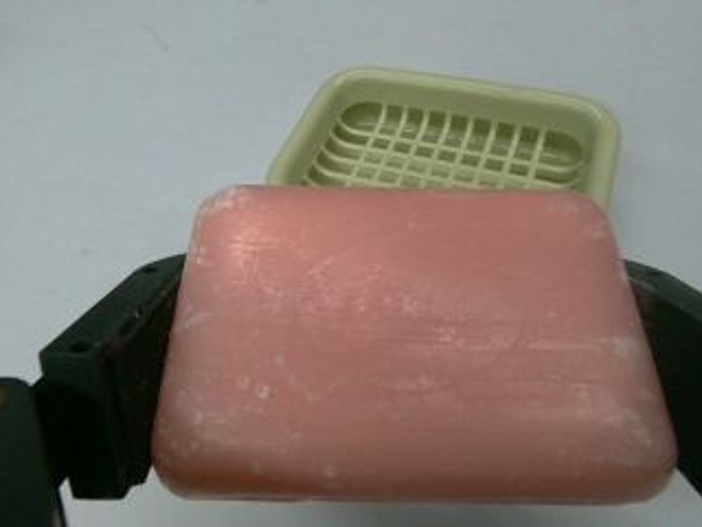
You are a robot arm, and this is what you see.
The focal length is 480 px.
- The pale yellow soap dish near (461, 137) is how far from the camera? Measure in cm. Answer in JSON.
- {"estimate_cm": 20.8}
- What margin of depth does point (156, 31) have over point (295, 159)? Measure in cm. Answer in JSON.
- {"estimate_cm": 12.4}
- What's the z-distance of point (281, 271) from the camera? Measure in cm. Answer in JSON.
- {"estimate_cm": 7.5}
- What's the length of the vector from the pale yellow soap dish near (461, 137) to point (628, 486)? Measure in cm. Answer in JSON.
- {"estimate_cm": 17.0}
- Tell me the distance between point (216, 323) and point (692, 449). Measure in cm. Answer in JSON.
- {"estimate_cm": 7.3}
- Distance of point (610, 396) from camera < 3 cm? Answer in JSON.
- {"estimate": false}
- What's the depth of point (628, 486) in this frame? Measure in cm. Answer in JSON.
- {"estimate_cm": 6.1}
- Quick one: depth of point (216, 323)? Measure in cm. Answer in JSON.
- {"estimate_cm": 7.1}
